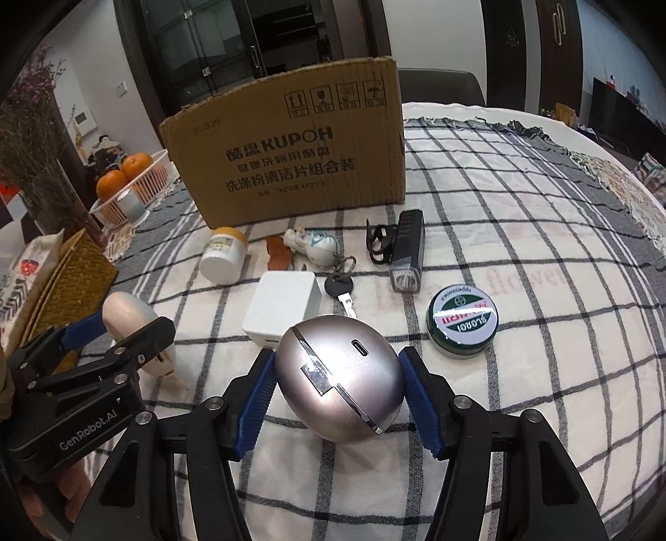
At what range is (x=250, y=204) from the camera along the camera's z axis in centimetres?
25.3

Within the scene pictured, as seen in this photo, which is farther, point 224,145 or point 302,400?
point 224,145

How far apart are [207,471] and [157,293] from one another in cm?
26.1

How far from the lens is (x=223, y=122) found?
17.5 cm

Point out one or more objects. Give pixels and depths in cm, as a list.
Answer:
- checked tablecloth (520, 258): 18.4 cm

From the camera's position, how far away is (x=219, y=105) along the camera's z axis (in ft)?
0.528

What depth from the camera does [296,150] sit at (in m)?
0.203

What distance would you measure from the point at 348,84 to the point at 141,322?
0.727 ft

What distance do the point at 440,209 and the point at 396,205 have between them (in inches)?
1.79

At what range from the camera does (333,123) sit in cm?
18.2

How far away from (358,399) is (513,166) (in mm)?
386

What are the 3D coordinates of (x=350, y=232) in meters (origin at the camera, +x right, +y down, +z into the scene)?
(0.013, -0.051, 0.237)

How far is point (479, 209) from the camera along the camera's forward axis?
23.1cm

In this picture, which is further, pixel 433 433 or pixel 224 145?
pixel 224 145

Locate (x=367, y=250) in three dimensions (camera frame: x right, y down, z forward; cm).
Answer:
(2.7, -3.1, 21.9)

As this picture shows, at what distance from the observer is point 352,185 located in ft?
0.768

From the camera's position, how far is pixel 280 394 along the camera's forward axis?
153 mm

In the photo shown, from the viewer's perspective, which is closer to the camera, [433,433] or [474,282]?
[433,433]
